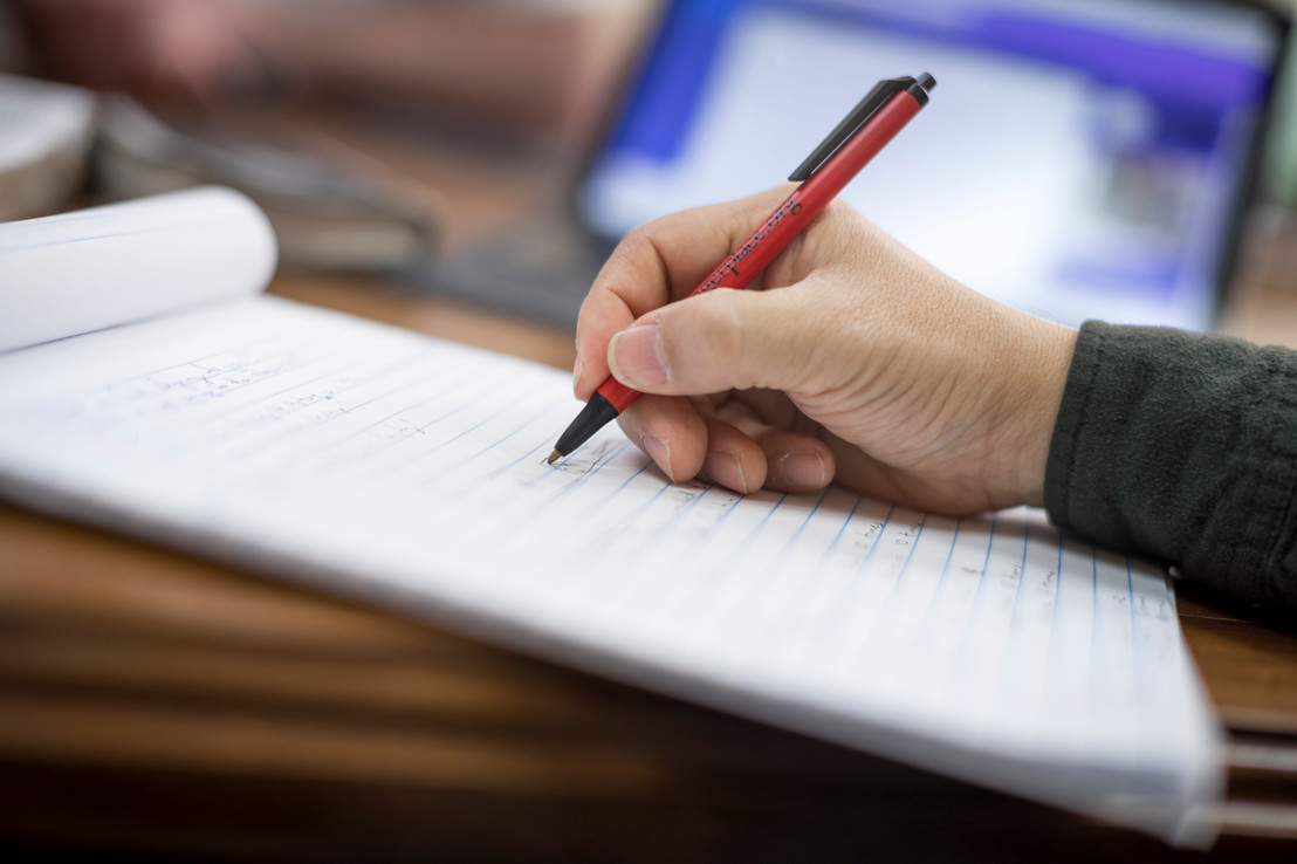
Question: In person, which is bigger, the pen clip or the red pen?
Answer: Taking the pen clip and the red pen at their real sizes, the bigger is the red pen.

